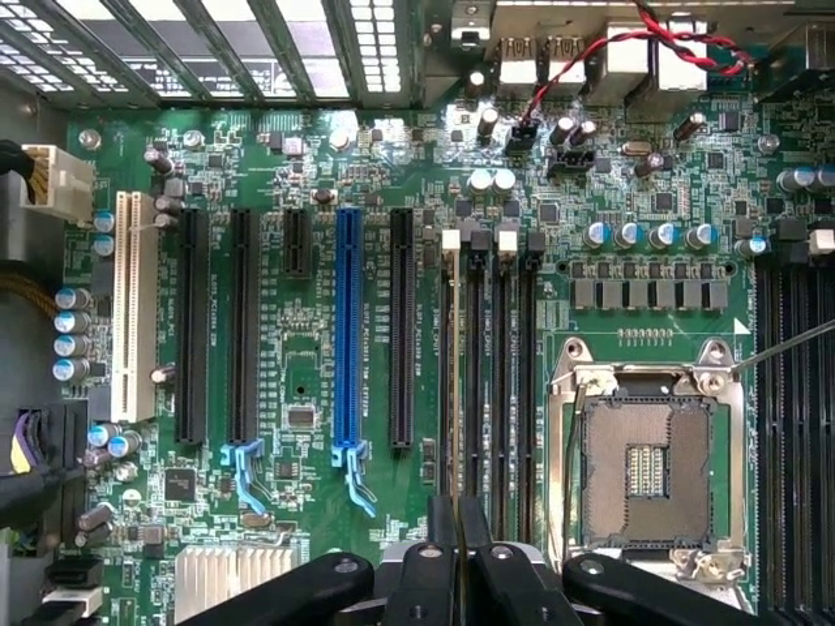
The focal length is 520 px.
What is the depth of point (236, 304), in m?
0.199
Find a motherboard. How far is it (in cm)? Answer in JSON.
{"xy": [337, 318], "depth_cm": 19.7}
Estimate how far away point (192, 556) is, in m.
0.194
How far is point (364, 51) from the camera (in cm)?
16.5
